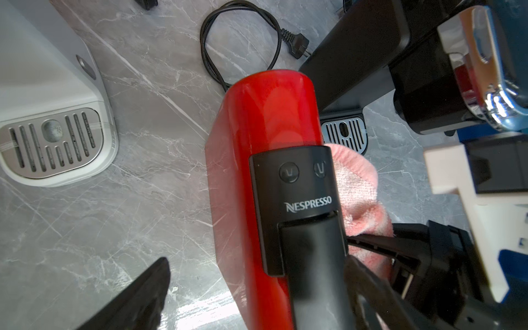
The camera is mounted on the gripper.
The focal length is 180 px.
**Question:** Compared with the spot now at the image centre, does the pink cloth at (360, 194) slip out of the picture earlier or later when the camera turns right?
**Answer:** later

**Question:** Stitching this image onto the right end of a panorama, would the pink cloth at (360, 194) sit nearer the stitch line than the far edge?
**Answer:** no

